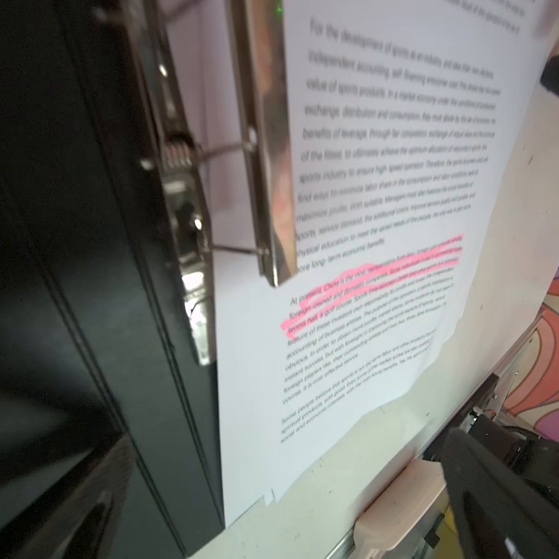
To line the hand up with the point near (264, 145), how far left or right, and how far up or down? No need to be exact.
0 centimetres left / 8 centimetres up
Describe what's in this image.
A sheet of printed text with some lines highlighted in pink lies by a black folder or binder with a shiny metal clip mechanism, on a pale surface with dark gripper fingers at the bottom edge.
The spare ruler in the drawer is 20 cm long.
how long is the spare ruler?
20 cm
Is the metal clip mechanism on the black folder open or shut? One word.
Open
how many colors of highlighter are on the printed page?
One, pink
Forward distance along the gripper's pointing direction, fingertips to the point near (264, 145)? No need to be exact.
roughly 1 centimetre
